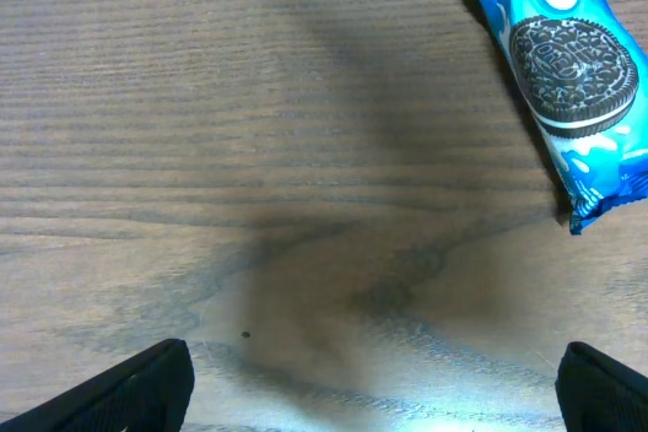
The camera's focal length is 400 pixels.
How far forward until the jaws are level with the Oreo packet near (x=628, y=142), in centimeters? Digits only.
6
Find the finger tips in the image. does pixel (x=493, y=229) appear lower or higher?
higher
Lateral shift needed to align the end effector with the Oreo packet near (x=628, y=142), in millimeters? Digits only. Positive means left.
-84
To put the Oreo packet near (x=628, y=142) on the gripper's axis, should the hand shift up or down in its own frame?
up
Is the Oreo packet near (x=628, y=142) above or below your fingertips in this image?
above
